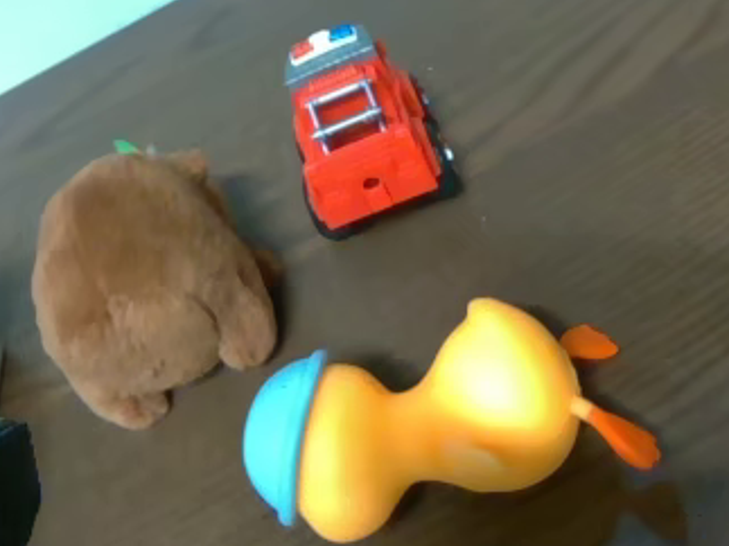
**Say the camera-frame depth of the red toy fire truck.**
11.1 inches.

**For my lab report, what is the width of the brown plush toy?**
3.1 inches.

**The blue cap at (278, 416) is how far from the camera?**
8.6 inches.

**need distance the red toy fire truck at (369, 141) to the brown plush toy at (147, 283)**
3.8 inches.

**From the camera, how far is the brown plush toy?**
10.3 inches.

